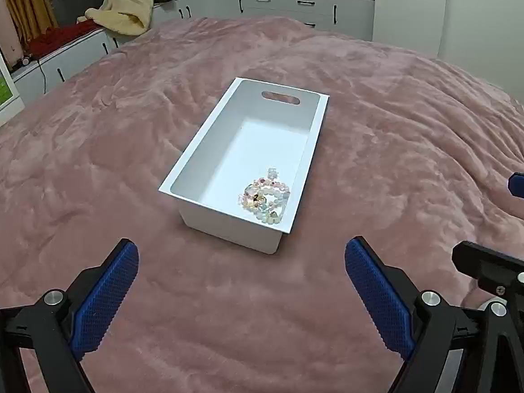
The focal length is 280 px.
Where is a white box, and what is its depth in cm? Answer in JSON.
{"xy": [250, 132], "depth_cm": 57.0}
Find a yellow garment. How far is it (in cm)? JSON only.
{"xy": [125, 12], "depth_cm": 154.4}
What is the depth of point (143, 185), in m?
0.49
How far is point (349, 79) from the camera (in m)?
0.69
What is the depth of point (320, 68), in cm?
73.7
